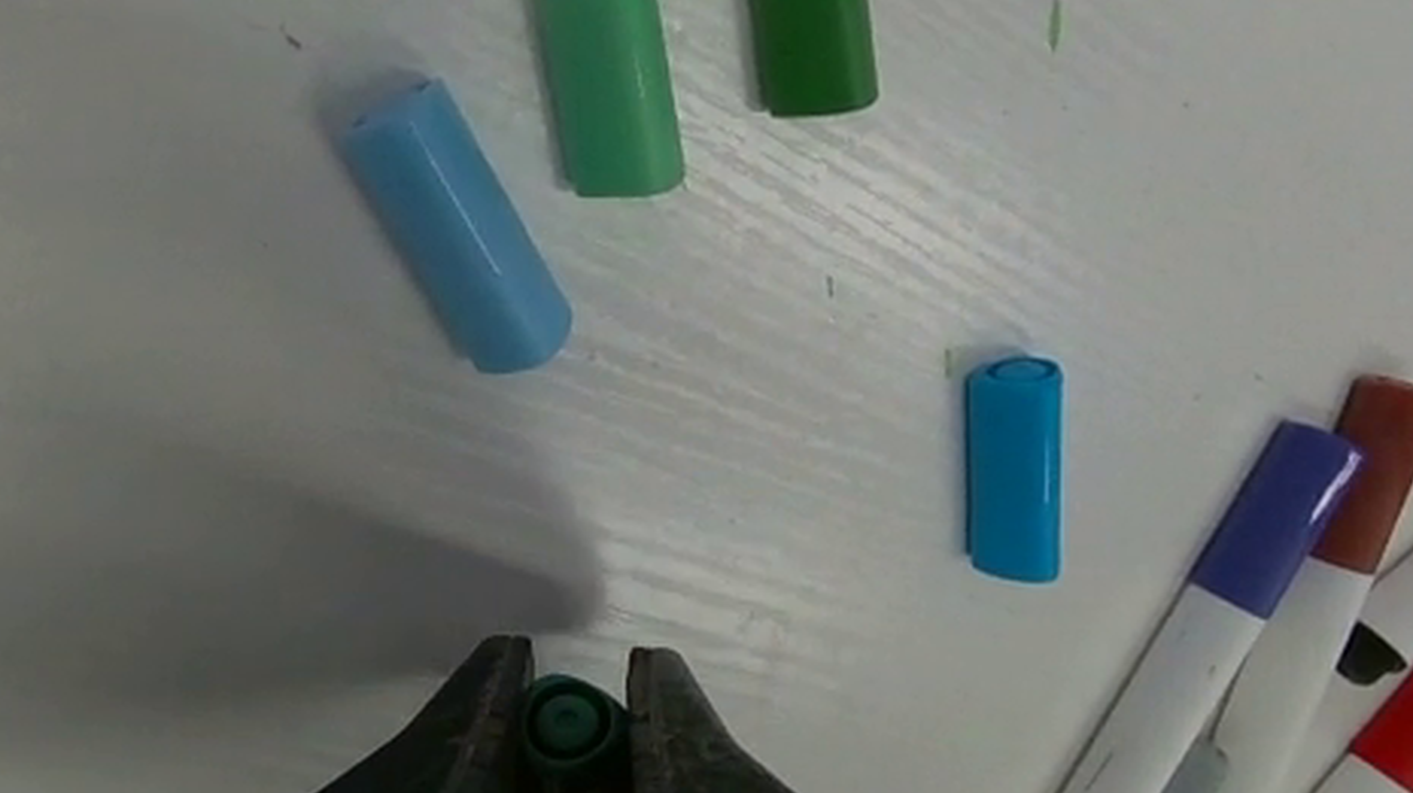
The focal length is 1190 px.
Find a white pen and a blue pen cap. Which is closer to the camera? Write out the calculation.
White pen: pixel (1292, 490), depth: about 18.3 cm
Blue pen cap: pixel (1016, 396), depth: about 15.7 cm
Compare the depths: 15.7 < 18.3
Answer: blue pen cap
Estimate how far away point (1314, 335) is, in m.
0.180
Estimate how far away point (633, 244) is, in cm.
13.8
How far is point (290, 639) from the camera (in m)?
0.142
